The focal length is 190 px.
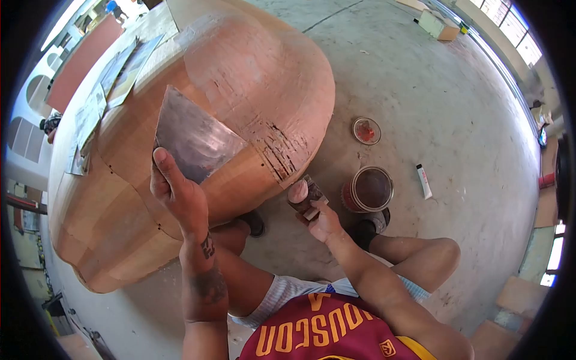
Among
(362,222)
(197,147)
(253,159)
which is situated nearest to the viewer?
(197,147)

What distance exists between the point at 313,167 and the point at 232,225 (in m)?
0.427

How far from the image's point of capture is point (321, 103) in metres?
0.480

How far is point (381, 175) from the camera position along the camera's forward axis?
650 millimetres

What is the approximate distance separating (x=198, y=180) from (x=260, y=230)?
536 mm

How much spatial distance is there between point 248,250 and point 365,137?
74.0 cm

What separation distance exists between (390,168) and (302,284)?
64.8 cm

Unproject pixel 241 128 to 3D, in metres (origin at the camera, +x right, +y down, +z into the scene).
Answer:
(-0.115, -0.116, 0.421)

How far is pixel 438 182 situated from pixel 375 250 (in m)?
0.563

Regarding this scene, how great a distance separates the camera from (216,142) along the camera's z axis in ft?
0.778

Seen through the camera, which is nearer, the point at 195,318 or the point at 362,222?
the point at 195,318

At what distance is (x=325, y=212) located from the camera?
18.54 inches

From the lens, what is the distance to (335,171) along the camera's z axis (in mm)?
807

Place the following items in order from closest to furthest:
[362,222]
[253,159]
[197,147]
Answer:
1. [197,147]
2. [253,159]
3. [362,222]

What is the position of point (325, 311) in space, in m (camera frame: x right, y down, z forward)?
(0.075, 0.272, 0.298)

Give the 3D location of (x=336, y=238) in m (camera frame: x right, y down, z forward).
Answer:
(0.118, 0.152, 0.429)

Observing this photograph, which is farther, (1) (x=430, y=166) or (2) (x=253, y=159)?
(1) (x=430, y=166)

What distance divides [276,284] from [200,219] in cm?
29.2

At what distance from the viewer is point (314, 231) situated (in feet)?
1.598

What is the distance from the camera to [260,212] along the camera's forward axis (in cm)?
76.5

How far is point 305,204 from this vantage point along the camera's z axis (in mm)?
506

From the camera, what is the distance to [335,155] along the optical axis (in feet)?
2.691

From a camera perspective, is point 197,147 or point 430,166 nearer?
point 197,147
